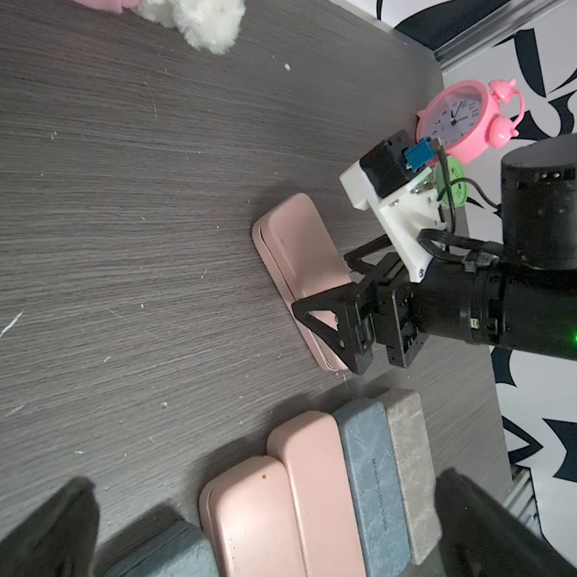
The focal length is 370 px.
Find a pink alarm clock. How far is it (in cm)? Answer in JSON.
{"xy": [462, 117], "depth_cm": 51.4}
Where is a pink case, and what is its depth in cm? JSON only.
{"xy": [305, 441], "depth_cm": 31.6}
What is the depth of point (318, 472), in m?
0.32
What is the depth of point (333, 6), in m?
0.47
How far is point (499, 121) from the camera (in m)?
0.49
